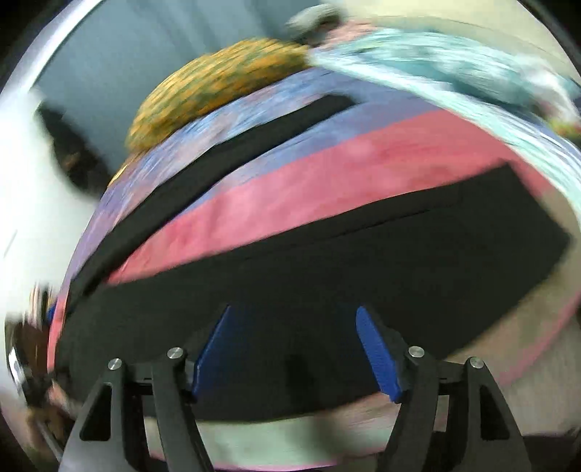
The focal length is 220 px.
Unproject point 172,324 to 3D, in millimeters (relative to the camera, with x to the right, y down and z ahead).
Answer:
(-141, 88, 221)

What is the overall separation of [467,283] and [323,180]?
224 millimetres

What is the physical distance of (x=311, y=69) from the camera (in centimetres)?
71.2

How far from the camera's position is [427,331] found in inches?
5.26

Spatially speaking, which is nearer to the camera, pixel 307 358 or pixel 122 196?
pixel 307 358

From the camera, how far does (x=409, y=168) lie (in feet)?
0.806

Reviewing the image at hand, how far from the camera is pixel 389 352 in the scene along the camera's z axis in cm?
7.5

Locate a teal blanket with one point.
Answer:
[454,80]

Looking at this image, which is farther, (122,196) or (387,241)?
(122,196)

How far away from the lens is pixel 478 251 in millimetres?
139

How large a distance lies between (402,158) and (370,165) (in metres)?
0.048

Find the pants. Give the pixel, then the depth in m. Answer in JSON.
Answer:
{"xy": [327, 276], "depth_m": 0.189}

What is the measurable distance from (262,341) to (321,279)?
0.074 m

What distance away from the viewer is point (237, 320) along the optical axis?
0.643ft

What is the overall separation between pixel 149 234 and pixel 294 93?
0.587 meters

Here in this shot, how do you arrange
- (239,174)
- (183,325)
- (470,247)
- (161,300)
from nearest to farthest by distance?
(470,247), (183,325), (161,300), (239,174)

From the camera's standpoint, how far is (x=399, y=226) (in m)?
0.188

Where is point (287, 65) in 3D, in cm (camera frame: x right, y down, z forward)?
(-2.3, -73.8, 66.2)

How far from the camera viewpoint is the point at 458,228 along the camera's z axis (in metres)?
0.158
